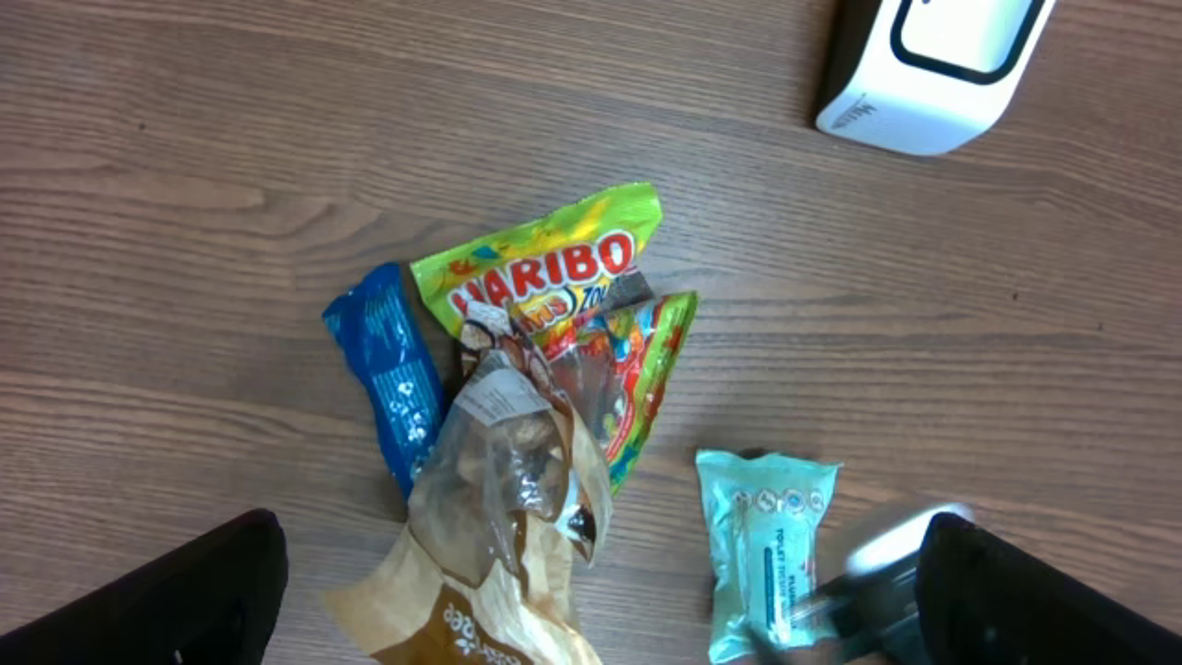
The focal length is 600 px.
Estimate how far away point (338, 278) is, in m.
0.348
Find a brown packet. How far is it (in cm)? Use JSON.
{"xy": [462, 601], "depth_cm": 27.4}
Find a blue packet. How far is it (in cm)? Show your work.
Location: (366, 314)
Opposite edges: (367, 392), (433, 364)
Apparent size = sqrt((433 - 367)^2 + (392 - 364)^2) = 72 px
Physical size: about 3.7 cm
Depth = focal length * physical size / apparent size = 600 * 3.7 / 72 = 30.8 cm
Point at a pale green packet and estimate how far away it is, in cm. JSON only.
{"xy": [769, 492], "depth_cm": 35.4}
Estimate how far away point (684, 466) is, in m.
0.377
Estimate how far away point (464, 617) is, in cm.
27.5
